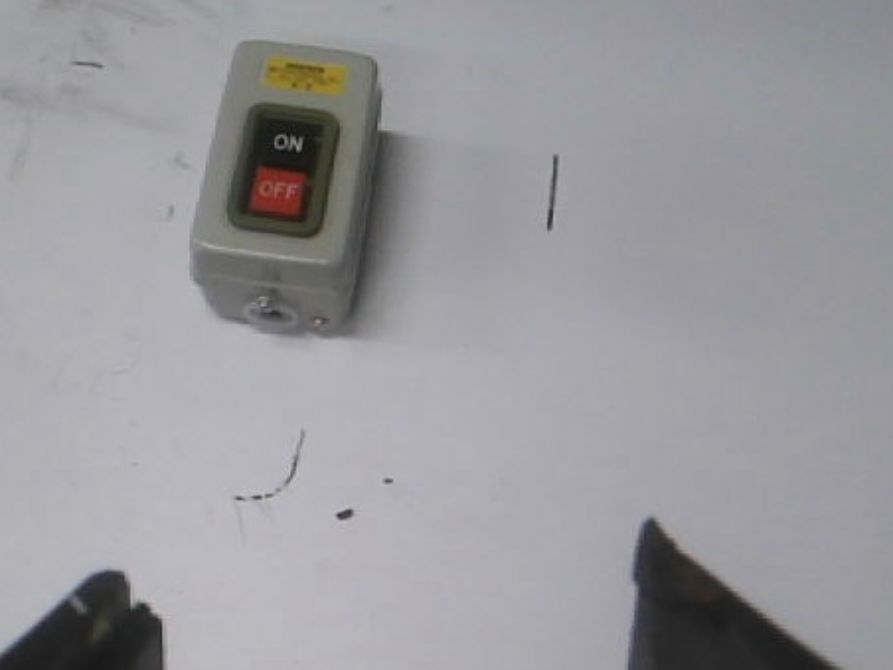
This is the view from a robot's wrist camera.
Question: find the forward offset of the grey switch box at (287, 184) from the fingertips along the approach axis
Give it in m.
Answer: Ignoring sideways offset, the grey switch box at (287, 184) is ahead of the fingertips along the gripper's pointing direction by 0.244 meters.

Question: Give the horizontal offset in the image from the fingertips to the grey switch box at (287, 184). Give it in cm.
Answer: The lateral offset of the grey switch box at (287, 184) from the gripper fingertips is 3.4 centimeters left.

